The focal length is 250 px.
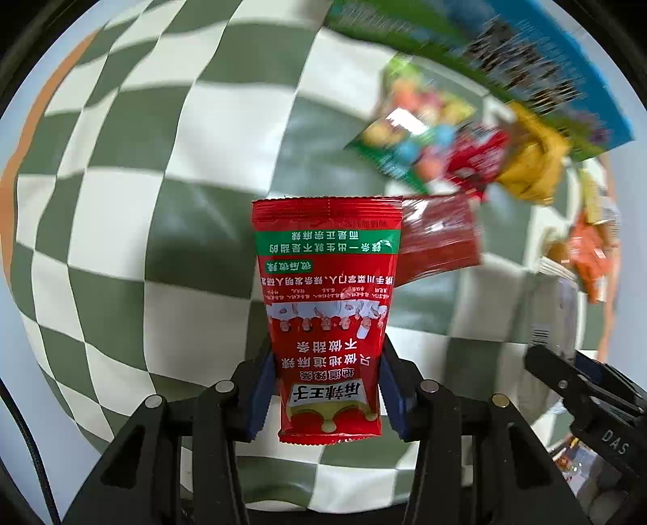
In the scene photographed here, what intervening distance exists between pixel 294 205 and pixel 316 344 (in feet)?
0.164

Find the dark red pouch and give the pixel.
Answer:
[441,238]

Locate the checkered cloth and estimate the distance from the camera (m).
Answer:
(162,202), 0.144 m

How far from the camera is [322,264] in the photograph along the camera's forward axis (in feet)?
0.264

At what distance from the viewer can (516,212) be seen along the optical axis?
6.59 inches

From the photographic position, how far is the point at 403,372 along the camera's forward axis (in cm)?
8.2

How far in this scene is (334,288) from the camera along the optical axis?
83 millimetres

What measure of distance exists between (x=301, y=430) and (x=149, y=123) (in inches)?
9.13

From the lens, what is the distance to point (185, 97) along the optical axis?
135mm

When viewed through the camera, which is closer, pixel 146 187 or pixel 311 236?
pixel 311 236

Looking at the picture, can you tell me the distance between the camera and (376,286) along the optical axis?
0.084 meters

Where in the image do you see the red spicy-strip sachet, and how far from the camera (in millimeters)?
(328, 323), 87 millimeters

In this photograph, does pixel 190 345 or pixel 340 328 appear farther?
pixel 190 345

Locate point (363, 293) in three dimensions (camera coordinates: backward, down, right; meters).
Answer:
(-0.084, 0.007, 0.013)

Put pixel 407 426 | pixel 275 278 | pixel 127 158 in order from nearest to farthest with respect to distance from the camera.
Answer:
pixel 407 426 → pixel 275 278 → pixel 127 158

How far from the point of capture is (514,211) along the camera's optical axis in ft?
0.548

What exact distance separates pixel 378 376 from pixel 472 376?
137 millimetres

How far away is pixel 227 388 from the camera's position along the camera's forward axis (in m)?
0.070

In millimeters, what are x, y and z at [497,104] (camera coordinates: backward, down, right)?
(-159, -172, 176)

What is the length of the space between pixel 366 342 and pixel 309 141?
5.25 inches
